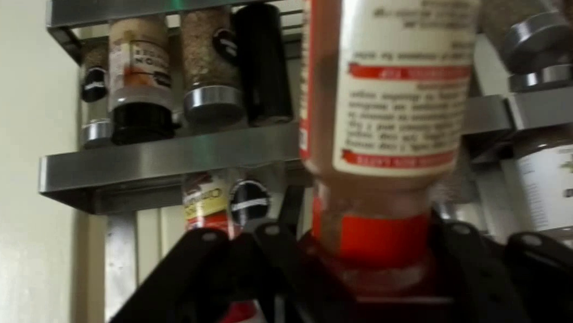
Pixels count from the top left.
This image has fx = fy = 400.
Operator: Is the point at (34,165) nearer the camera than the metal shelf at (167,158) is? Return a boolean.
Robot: False
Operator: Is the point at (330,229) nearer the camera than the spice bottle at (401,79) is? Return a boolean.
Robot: False
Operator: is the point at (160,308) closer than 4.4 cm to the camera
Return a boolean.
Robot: False
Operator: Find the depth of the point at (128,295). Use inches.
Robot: Roughly 12.0 in.
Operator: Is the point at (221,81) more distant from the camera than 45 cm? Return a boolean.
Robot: False
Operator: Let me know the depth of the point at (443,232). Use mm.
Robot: Roughly 127 mm.
